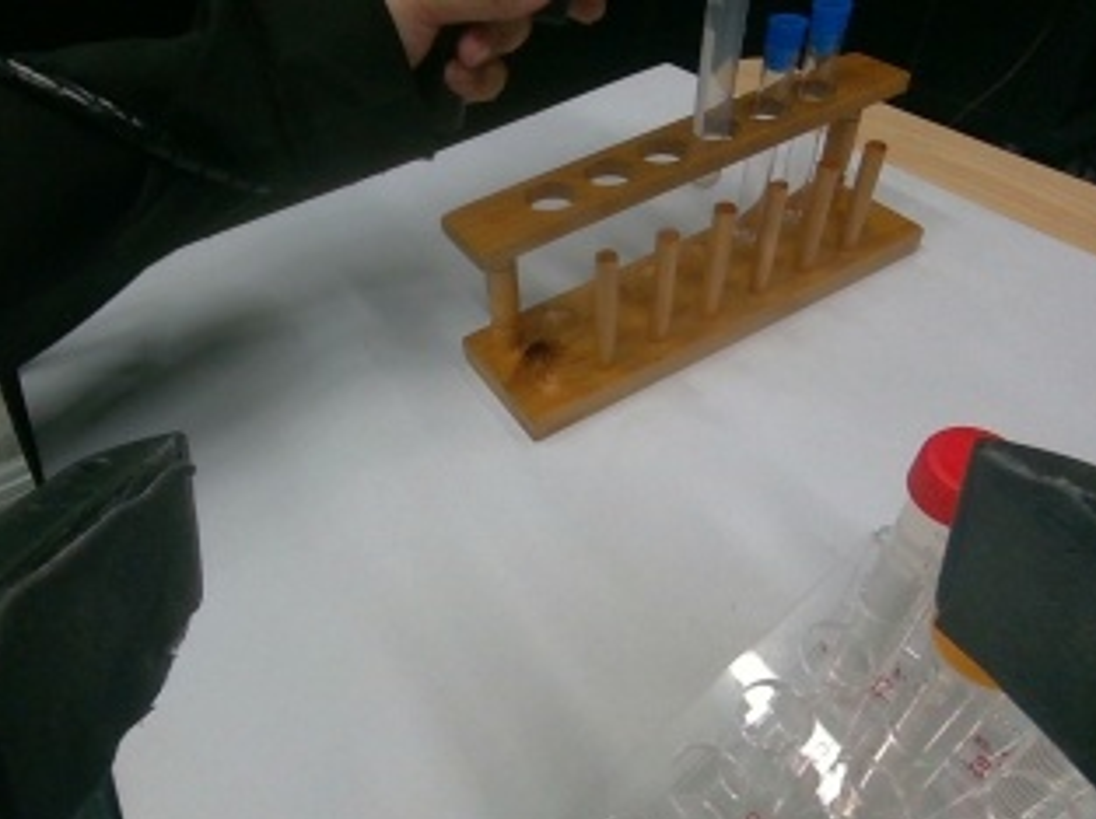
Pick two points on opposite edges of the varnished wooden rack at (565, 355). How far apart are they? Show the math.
True span ~ 20.8 cm
Opposite edges: (467, 336), (880, 164)
Span in the image = sqrt((880 - 467)**2 + (336 - 164)**2) = 447 px
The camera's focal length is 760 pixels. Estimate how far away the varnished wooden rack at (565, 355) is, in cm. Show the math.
Distance = focal length * true span / span in the image = 760 * 20.8 / 447 = 35.4 cm
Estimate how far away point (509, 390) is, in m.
0.345
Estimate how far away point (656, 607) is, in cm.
28.0
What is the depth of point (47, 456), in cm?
36.7
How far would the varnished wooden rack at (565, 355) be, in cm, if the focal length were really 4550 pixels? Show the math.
Distance = focal length * true span / span in the image = 4550 * 20.8 / 447 = 211.7 cm
